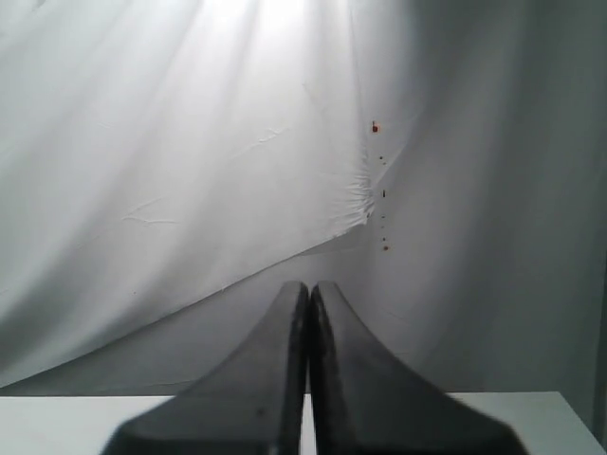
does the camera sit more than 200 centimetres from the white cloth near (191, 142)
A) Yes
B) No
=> B) No
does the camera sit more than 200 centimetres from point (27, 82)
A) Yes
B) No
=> B) No
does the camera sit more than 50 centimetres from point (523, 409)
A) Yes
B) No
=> A) Yes
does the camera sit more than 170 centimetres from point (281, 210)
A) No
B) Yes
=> A) No
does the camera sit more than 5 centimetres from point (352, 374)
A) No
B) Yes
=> B) Yes
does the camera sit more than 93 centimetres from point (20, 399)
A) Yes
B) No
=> B) No
